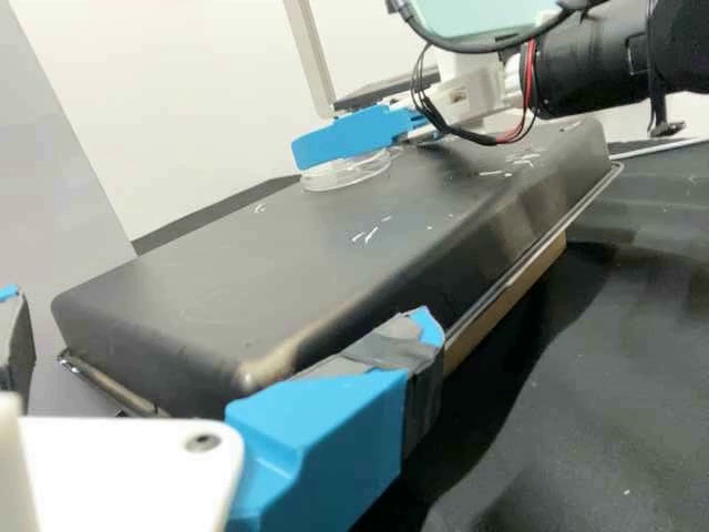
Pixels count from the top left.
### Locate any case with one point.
<309, 266>

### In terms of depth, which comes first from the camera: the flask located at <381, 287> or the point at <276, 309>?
Not visible

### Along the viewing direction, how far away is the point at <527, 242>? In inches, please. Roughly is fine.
Around 12 inches

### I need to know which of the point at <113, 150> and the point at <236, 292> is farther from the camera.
The point at <113, 150>

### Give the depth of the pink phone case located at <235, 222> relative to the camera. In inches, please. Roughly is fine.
No pink phone case visible

